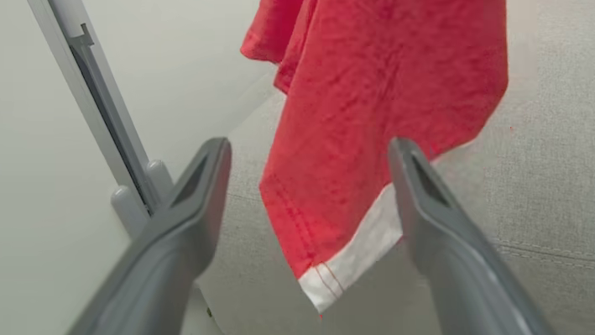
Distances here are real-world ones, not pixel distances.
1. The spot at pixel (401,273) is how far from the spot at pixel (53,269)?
52.9 cm
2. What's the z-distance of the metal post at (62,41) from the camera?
59.2 cm
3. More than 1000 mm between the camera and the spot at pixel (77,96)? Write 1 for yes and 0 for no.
0
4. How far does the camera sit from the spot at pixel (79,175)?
64.6 cm
